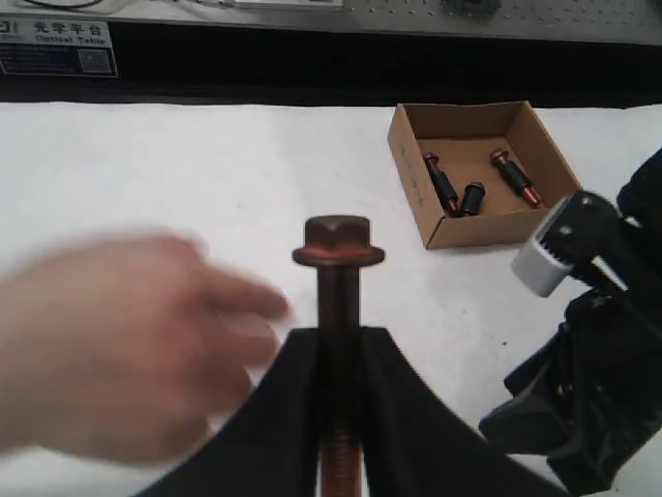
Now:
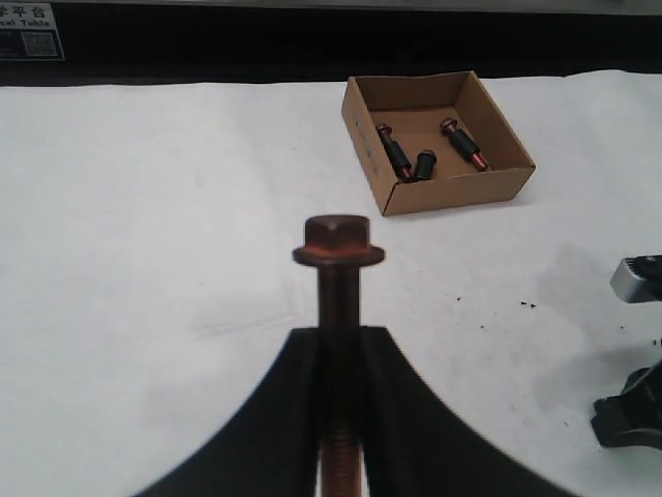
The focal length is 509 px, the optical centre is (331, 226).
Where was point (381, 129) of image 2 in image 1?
[428, 159]
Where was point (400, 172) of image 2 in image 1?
[447, 204]
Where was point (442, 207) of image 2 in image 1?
[489, 243]
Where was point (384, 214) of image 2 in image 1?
[427, 247]
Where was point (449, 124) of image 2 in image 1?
[500, 155]
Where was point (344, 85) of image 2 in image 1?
[392, 111]
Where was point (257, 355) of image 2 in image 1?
hidden
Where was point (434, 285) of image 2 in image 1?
[479, 326]
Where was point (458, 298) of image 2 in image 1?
[504, 343]
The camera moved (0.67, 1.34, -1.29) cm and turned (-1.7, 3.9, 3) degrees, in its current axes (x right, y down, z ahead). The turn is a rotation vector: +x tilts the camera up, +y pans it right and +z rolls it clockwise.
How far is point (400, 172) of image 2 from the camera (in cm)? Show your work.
Match in image 1: (447, 204)
Lens distortion: small
Without the rotation = (447, 204) rotated by (1.7, -3.9, -3) degrees = (410, 184)
Parallax in y = 184 - 172 = 12 px
Pixels from centre = 184 - 226 = -42 px
Depth = (focal length × move down - pixels from centre × move ahead) / parallax = (509 × 1.34 - (-42) × (-1.29)) / 12 = (682.06 - 54.18) / 12 = 627.88 / 12 = 52.3 cm
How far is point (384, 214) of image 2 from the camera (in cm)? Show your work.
Match in image 1: (427, 247)
Lens distortion: small
Without the rotation = (427, 247) rotated by (1.7, -3.9, -3) degrees = (392, 228)
Parallax in y = 228 - 214 = 14 px
Pixels from centre = 228 - 226 = 2 px
Depth = (focal length × move down - pixels from centre × move ahead) / parallax = (509 × 1.34 - 2 × (-1.29)) / 14 = (682.06 - (-2.58)) / 14 = 684.64 / 14 = 48.9 cm
